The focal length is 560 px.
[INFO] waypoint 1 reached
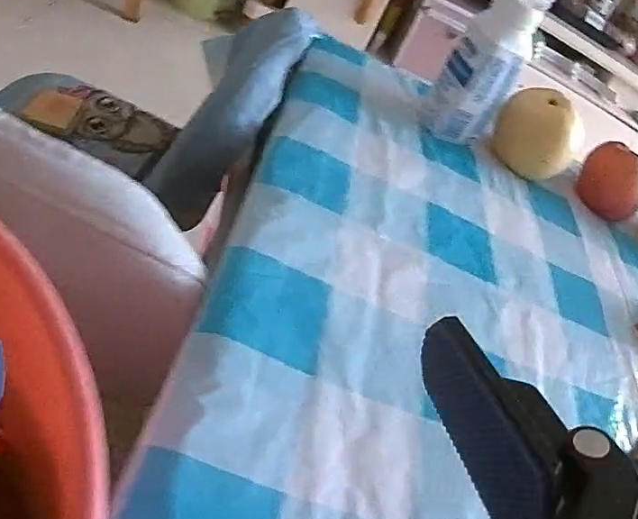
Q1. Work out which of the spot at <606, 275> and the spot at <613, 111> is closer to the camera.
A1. The spot at <606, 275>.

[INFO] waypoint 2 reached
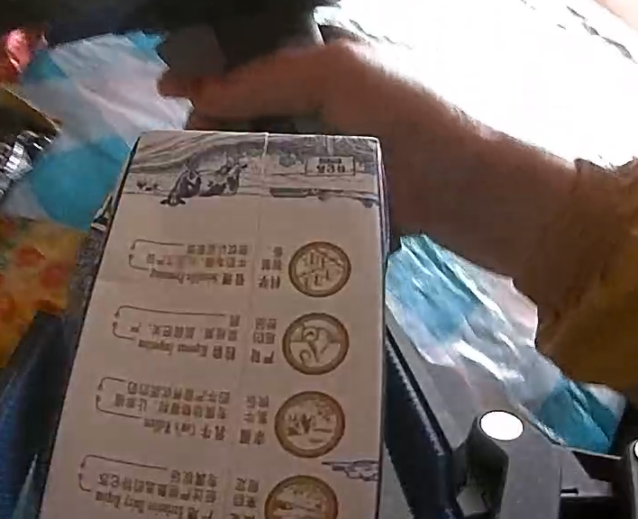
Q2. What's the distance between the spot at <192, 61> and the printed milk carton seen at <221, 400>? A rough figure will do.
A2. 15 cm.

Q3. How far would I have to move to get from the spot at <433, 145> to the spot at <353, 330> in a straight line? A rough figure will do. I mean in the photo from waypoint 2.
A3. 11 cm.

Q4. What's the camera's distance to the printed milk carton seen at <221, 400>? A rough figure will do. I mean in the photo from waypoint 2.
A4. 9 cm.

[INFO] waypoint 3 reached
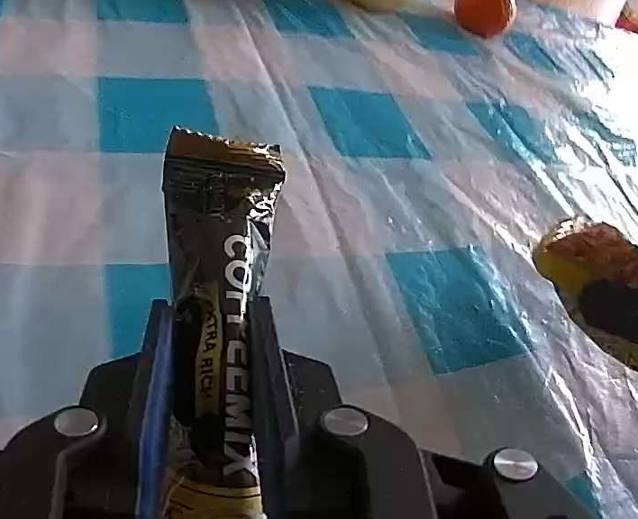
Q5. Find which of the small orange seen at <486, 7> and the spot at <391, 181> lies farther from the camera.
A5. The small orange seen at <486, 7>.

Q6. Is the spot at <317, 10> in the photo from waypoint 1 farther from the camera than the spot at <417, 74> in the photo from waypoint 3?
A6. Yes.

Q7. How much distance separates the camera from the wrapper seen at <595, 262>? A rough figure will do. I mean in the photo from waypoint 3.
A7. 19 cm.

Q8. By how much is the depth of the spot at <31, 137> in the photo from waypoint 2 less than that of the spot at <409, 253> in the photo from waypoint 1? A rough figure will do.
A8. 11 cm.

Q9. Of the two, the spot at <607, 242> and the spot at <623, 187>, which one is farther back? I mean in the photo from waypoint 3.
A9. The spot at <623, 187>.

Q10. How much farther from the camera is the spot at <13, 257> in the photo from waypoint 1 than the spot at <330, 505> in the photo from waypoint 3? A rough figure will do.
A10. 7 cm.

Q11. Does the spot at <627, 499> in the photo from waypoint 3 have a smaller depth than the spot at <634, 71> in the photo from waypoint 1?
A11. Yes.

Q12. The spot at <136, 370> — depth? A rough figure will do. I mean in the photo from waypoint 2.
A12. 9 cm.

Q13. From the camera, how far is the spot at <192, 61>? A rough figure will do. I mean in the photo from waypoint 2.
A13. 20 cm.

